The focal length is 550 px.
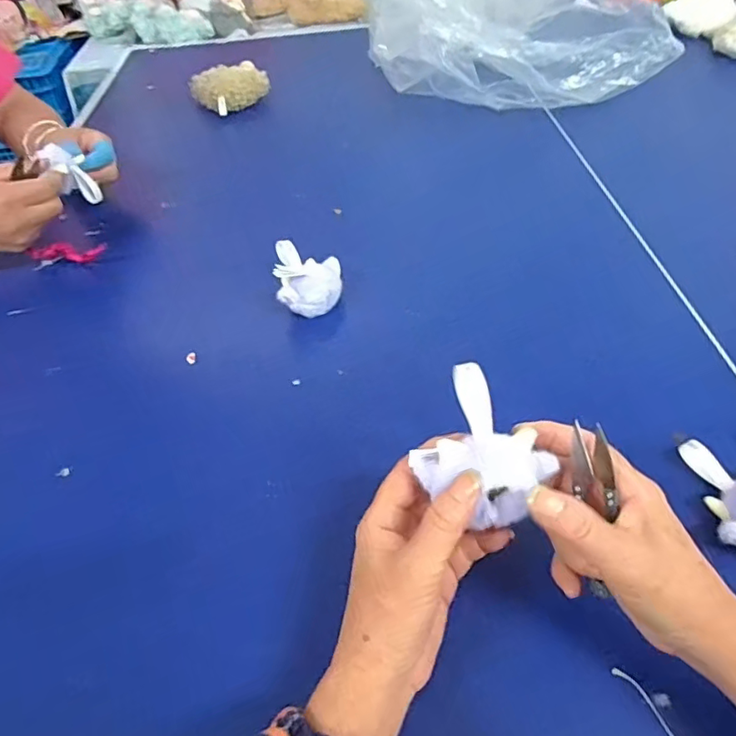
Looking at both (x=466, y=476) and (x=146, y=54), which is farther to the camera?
(x=146, y=54)

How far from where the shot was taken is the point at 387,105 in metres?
0.903

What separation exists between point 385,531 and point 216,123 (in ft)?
2.685

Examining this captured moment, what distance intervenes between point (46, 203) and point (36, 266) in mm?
90

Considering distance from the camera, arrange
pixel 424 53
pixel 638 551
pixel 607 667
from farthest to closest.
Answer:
1. pixel 424 53
2. pixel 607 667
3. pixel 638 551

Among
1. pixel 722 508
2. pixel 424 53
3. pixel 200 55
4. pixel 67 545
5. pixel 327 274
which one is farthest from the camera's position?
pixel 200 55

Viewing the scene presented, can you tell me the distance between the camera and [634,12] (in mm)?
788

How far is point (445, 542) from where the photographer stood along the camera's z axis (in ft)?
0.889

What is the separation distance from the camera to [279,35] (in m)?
1.193

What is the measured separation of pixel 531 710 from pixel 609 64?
2.841 feet

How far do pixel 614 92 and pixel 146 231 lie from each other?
69.2cm

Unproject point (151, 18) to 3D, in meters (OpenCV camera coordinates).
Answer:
(-0.482, -0.779, 1.216)

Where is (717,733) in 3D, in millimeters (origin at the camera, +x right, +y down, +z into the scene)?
(187, 196, 292)

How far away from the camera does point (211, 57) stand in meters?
1.113

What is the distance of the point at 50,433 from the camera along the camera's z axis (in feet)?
1.510

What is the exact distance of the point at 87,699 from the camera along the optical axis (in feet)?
1.211

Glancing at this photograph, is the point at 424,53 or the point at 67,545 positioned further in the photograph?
the point at 424,53

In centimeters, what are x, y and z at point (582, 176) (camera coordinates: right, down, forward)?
(27.5, -24.5, 69.9)

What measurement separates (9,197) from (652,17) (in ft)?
2.894

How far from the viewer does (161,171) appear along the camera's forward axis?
0.799 m

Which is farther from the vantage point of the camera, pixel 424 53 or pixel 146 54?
pixel 146 54

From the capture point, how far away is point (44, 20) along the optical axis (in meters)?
1.308

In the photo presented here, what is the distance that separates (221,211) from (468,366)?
536 millimetres
